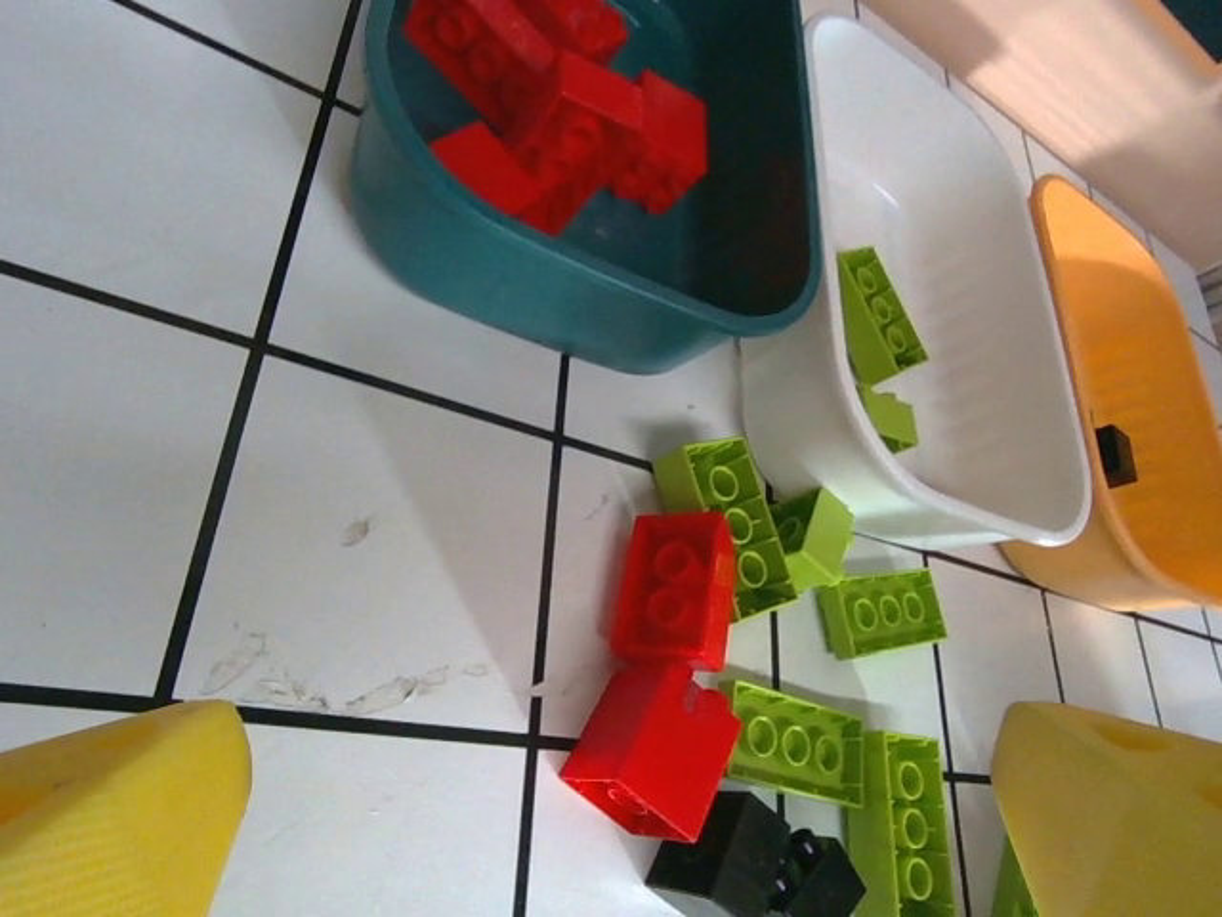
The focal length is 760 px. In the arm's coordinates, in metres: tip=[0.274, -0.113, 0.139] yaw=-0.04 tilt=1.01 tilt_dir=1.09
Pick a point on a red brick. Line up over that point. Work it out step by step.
Red brick: at (673, 589)
Where the gripper would land: (331, 766)
Error right in the picture ≈ 0.093 m
Error up in the picture ≈ 0.054 m
Picture right, in the arm's axes = (cos(yaw), sin(yaw)) = (cos(-0.04), sin(-0.04)) = (0.999, -0.040)
Picture up, in the arm's axes = (-sin(yaw), cos(yaw)) = (0.040, 0.999)
Move = error right * picture right + error up * picture up = 0.093 * (0.999, -0.040) + 0.054 * (0.040, 0.999) = (0.095, 0.050) m
Goal = tip + move = (0.274, -0.113) + (0.095, 0.050) = (0.369, -0.063) m
Distance to move = sqrt(0.095^2 + 0.050^2) = 0.107 m
Already lined up (within 0.02 m)? 0.107 >= 0.02, so no
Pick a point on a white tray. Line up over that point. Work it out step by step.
White tray: at (953, 230)
Where the gripper would land: (331, 766)
Error right in the picture ≈ 0.287 m
Error up in the picture ≈ 0.281 m
Picture right, in the arm's axes = (cos(yaw), sin(yaw)) = (cos(-0.04), sin(-0.04)) = (0.999, -0.040)
Picture up, in the arm's axes = (-sin(yaw), cos(yaw)) = (0.040, 0.999)
Move = error right * picture right + error up * picture up = 0.287 * (0.999, -0.040) + 0.281 * (0.040, 0.999) = (0.298, 0.269) m
Goal = tip + move = (0.274, -0.113) + (0.298, 0.269) = (0.572, 0.156) m
Distance to move = sqrt(0.298^2 + 0.269^2) = 0.401 m
Already lined up (within 0.02 m)? 0.401 >= 0.02, so no
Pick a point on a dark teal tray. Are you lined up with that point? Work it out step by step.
Dark teal tray: at (573, 306)
Where the gripper would land: (331, 766)
Error right in the picture ≈ 0.042 m
Error up in the picture ≈ 0.131 m
Picture right, in the arm's axes = (cos(yaw), sin(yaw)) = (cos(-0.04), sin(-0.04)) = (0.999, -0.040)
Picture up, in the arm's axes = (-sin(yaw), cos(yaw)) = (0.040, 0.999)
Move = error right * picture right + error up * picture up = 0.042 * (0.999, -0.040) + 0.131 * (0.040, 0.999) = (0.047, 0.129) m
Goal = tip + move = (0.274, -0.113) + (0.047, 0.129) = (0.321, 0.016) m
Distance to move = sqrt(0.047^2 + 0.129^2) = 0.137 m
Lined up (within 0.02 m)? 0.137 >= 0.02, so no
